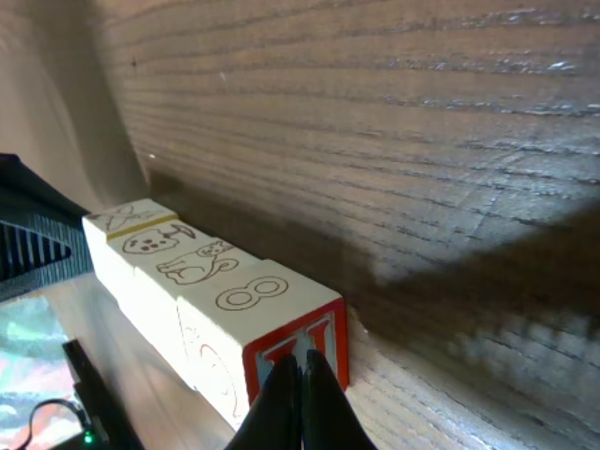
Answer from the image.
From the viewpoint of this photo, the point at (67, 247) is 18.4 centimetres away.
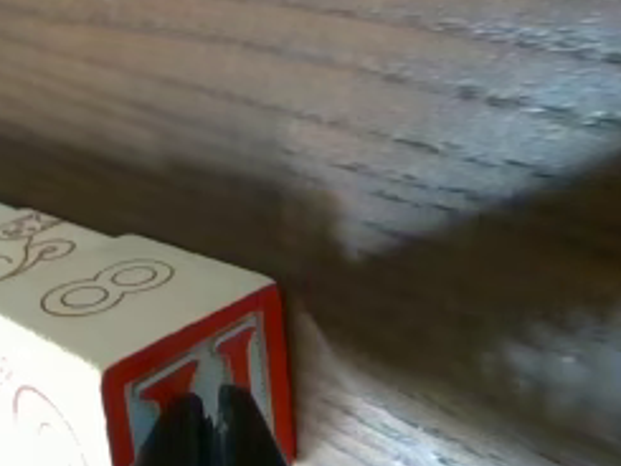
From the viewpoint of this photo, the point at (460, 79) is 8.2 centimetres away.
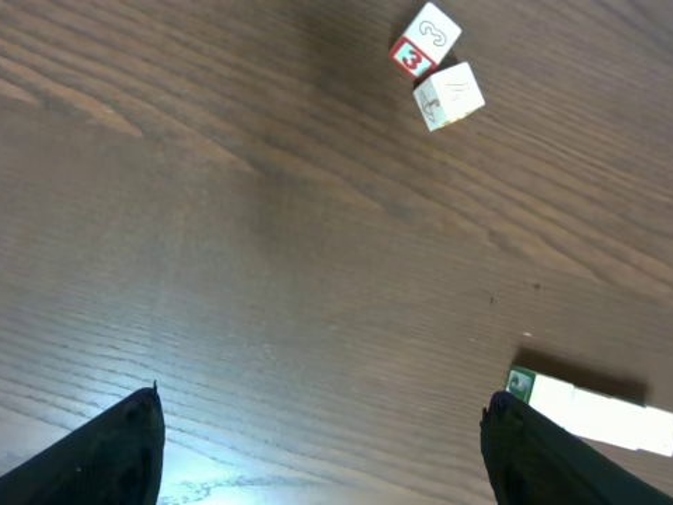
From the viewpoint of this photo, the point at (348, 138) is 30.9 centimetres away.
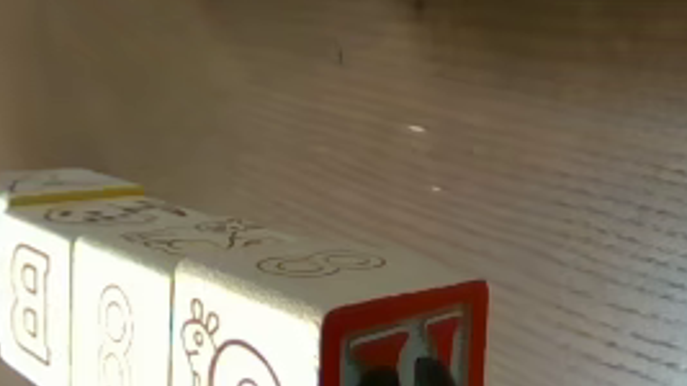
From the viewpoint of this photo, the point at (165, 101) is 34.5 centimetres away.
